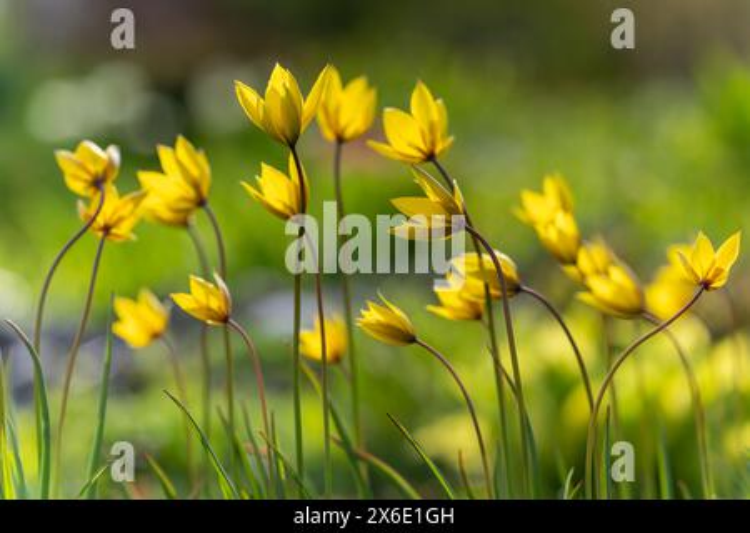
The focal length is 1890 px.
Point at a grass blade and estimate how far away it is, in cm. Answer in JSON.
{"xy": [100, 407], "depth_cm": 112.6}
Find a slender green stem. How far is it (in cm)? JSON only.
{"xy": [297, 330], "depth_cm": 107.5}
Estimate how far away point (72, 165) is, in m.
1.131
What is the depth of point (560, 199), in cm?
116.0
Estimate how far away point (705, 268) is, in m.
1.052
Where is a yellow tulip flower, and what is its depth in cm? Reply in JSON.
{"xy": [282, 105], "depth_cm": 104.4}
